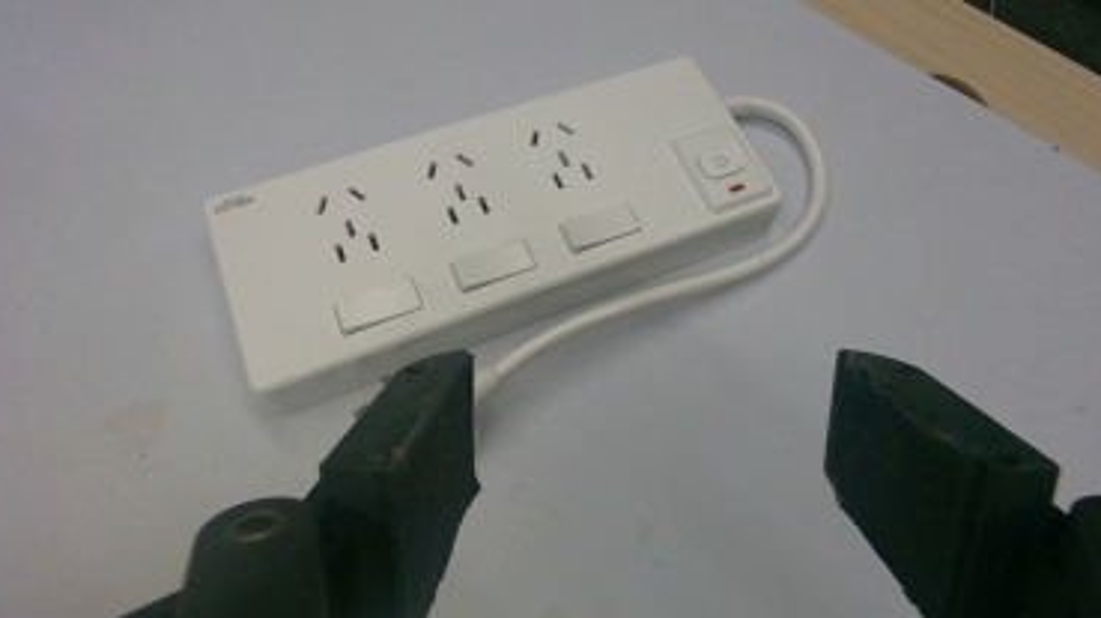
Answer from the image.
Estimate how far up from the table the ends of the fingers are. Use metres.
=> 0.131
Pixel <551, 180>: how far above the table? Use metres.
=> 0.024
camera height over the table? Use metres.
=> 0.237
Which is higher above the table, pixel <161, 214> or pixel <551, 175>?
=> pixel <551, 175>
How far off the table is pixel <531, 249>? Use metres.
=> 0.024
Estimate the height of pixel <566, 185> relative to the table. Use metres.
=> 0.024
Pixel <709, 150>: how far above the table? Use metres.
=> 0.027
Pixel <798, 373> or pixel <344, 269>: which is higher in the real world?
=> pixel <344, 269>
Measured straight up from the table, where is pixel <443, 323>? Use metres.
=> 0.024
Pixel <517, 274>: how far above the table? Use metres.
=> 0.025
